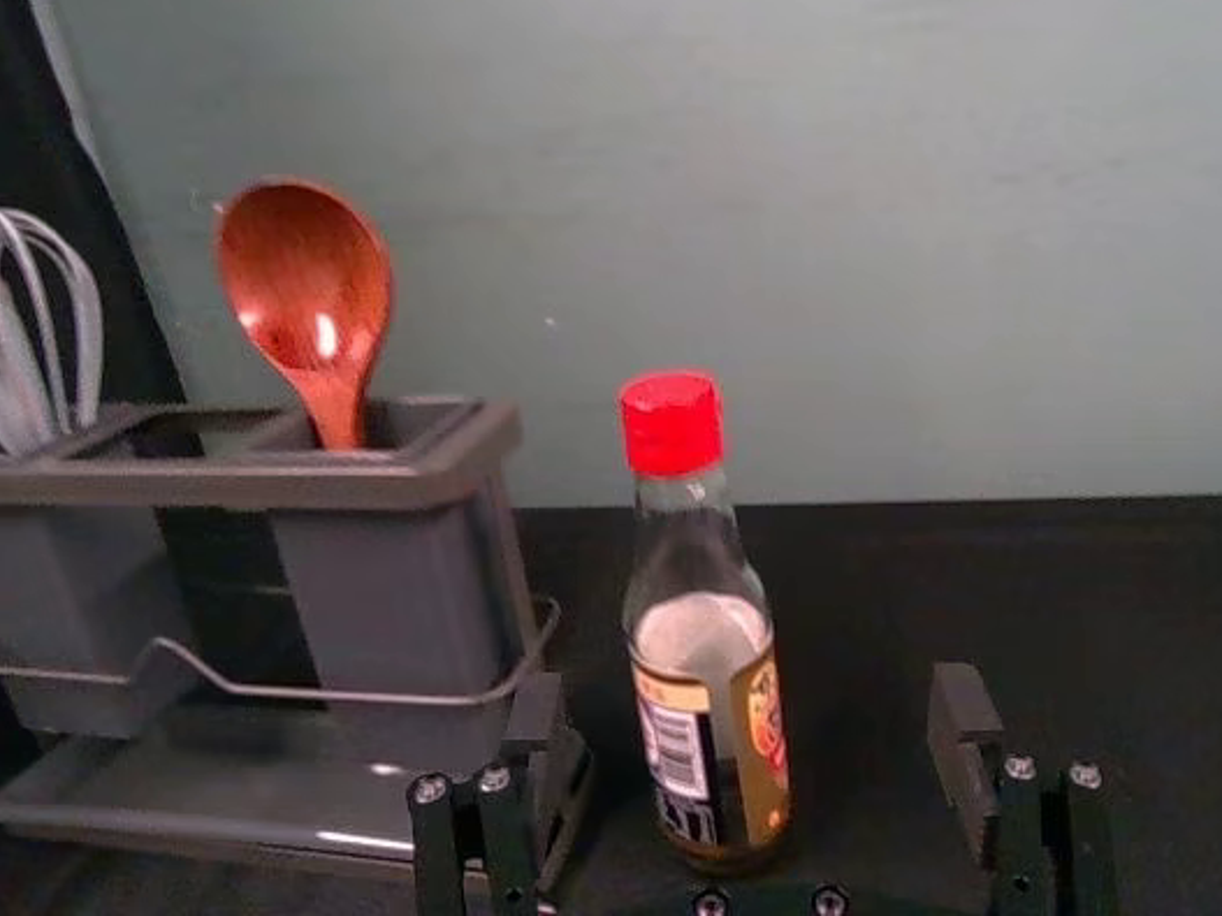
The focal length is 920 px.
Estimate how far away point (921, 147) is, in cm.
76.0
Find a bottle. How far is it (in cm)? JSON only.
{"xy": [708, 664], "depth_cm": 27.4}
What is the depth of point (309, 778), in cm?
35.8
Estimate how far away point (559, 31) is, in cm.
77.8
